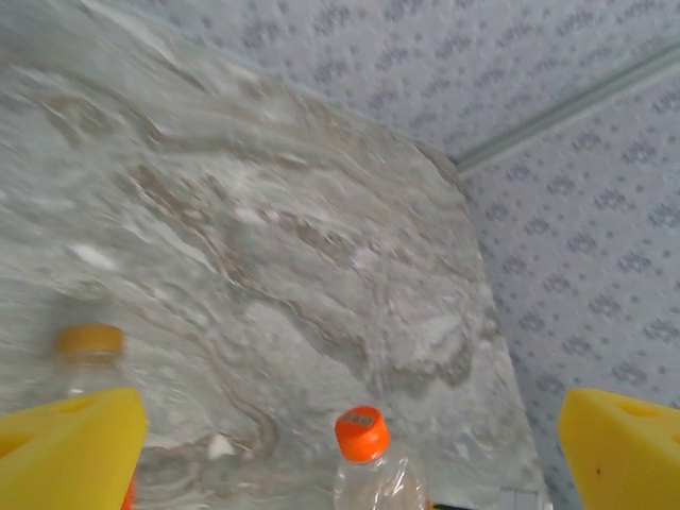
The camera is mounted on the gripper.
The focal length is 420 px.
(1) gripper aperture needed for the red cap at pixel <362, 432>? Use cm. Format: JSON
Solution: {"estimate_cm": 3.0}
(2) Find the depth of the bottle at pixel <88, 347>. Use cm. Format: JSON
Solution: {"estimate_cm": 25.6}
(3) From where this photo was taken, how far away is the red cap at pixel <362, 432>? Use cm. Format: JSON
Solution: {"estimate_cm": 23.6}
